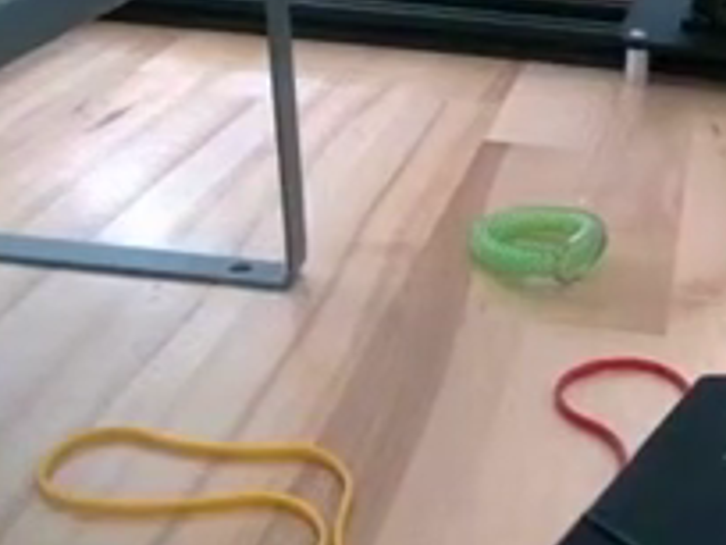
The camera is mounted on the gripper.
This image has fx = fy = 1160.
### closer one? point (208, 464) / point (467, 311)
point (208, 464)

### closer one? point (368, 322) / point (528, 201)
point (368, 322)

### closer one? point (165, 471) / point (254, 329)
point (165, 471)

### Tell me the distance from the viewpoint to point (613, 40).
roughly 60.8 cm

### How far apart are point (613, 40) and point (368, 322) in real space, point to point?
roughly 29.3 cm

